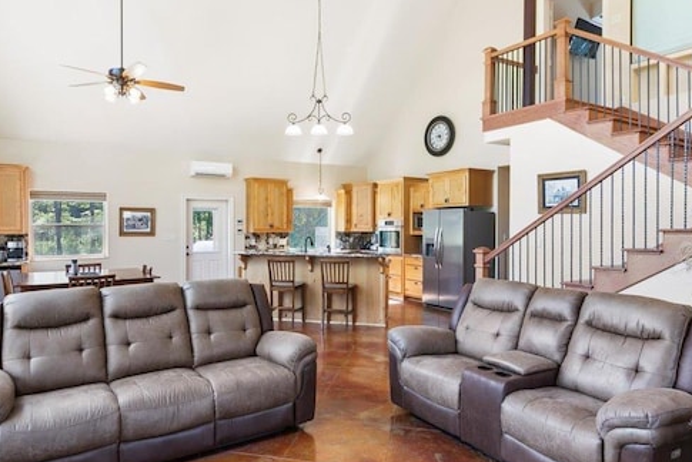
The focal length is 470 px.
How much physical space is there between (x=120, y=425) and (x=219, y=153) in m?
6.94

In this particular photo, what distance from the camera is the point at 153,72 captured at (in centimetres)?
691

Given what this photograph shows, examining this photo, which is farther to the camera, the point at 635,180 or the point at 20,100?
the point at 20,100

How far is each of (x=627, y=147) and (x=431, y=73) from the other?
15.5ft

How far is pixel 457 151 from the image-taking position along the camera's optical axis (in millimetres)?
8390

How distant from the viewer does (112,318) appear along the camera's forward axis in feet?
10.3

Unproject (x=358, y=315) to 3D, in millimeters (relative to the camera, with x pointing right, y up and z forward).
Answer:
(172, -1213, 6728)

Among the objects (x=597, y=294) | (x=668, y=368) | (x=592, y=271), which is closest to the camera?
(x=668, y=368)

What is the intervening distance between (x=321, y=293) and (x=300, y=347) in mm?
3331

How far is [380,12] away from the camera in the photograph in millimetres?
7607

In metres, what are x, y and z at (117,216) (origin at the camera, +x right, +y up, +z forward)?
(-3.94, 0.26, 7.89)

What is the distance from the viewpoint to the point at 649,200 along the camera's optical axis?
469 centimetres

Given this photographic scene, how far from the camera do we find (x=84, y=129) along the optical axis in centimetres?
741

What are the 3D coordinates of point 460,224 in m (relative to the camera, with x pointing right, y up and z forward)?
(1.78, 0.10, 7.53)

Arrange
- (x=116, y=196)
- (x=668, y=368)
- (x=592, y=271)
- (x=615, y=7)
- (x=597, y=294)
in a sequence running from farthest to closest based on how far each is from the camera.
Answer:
1. (x=116, y=196)
2. (x=615, y=7)
3. (x=592, y=271)
4. (x=597, y=294)
5. (x=668, y=368)

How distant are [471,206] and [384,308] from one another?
2.33m

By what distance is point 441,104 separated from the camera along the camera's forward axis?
869cm

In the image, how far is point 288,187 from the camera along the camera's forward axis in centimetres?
966

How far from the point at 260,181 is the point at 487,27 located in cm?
480

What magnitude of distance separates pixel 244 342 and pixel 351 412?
1.00 m

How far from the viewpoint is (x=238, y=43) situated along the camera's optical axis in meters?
7.05

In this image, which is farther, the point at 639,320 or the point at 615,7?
the point at 615,7
